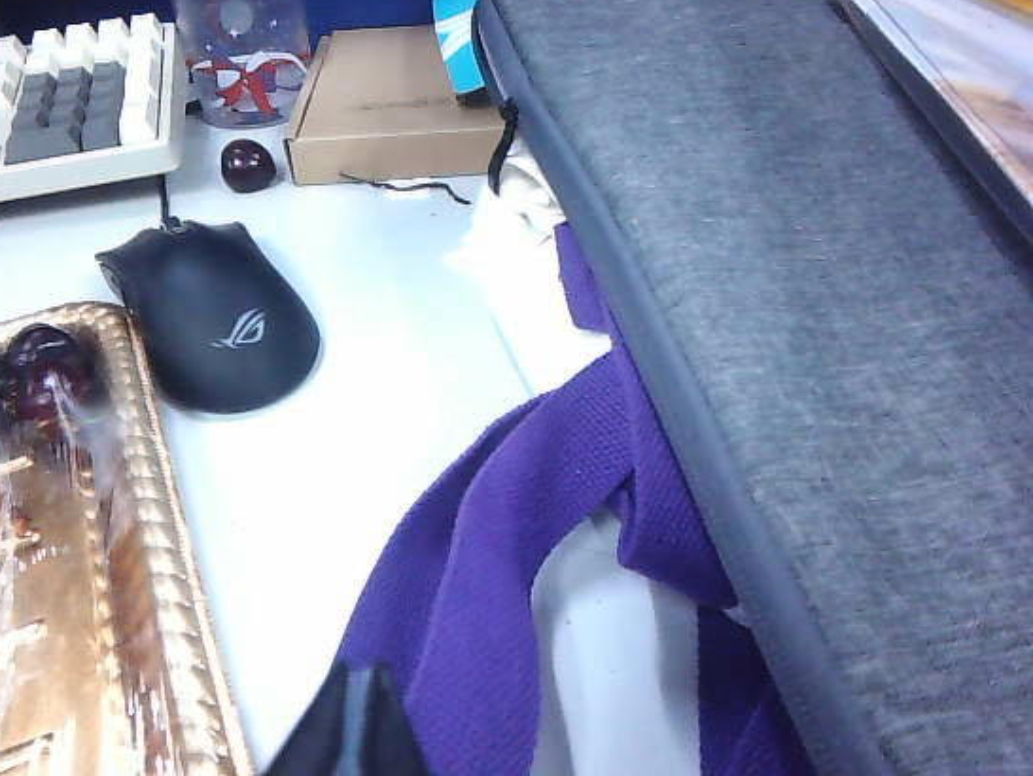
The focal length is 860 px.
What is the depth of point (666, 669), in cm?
22.1
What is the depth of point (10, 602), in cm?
24.9
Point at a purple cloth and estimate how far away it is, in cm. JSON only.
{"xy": [468, 608], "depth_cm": 19.8}
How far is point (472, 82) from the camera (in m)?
0.44
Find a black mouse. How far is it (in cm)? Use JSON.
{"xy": [212, 311], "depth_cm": 31.7}
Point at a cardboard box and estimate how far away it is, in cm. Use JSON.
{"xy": [390, 105], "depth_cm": 46.6}
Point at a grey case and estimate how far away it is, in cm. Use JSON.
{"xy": [731, 246], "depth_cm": 22.0}
